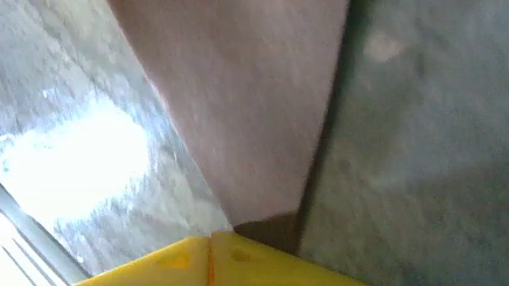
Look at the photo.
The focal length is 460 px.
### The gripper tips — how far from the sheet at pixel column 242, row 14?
about 2.1 in

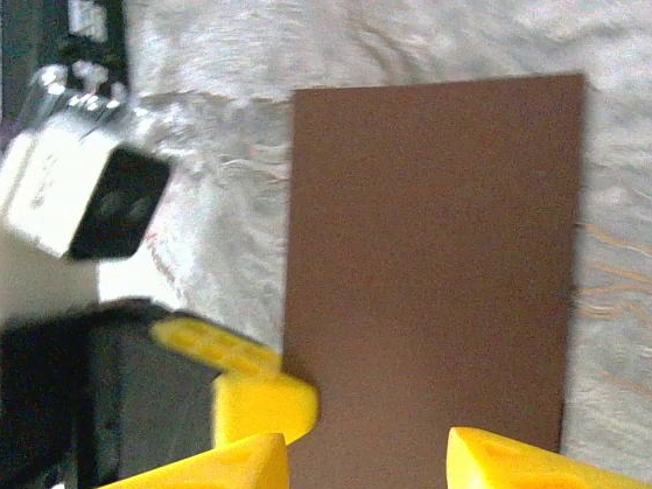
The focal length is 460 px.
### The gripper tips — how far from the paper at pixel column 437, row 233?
about 3.3 in

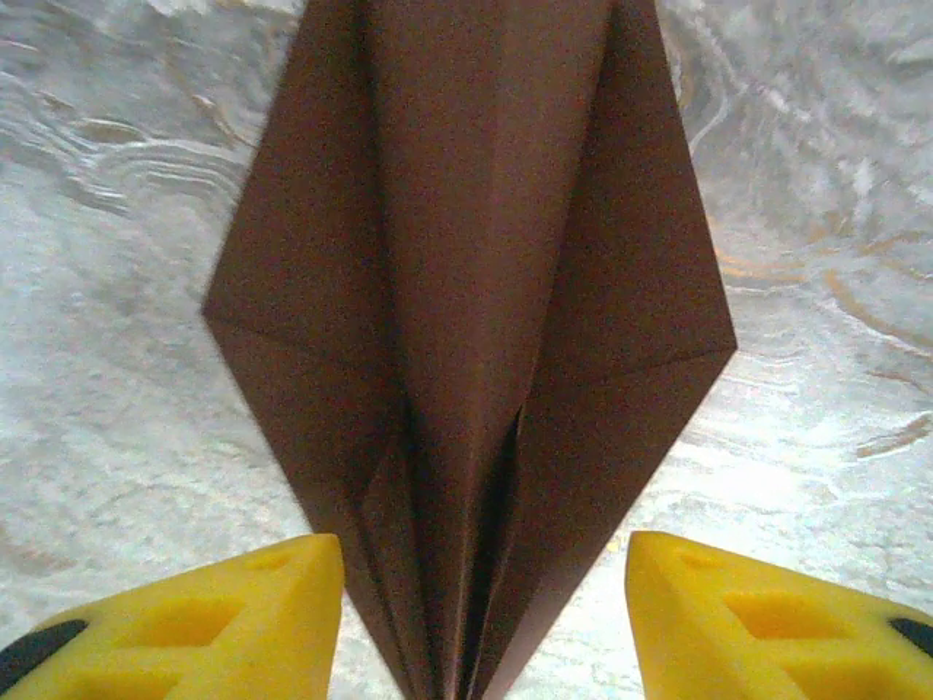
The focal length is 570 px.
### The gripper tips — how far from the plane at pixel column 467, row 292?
about 1.9 in

